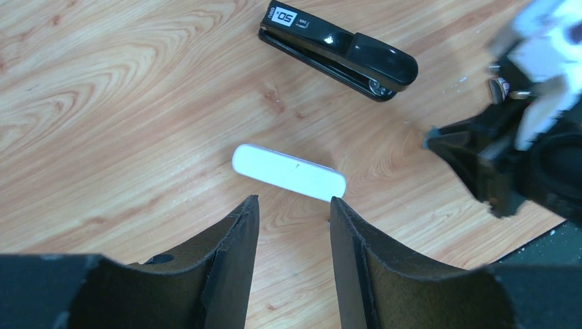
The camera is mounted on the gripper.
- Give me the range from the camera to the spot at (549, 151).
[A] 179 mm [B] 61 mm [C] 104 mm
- [A]
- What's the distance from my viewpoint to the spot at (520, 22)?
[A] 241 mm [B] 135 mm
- [B]
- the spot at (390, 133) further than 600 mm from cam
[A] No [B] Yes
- [A]
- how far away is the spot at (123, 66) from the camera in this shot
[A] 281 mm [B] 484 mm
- [A]
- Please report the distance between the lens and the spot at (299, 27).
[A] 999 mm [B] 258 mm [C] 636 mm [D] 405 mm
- [B]
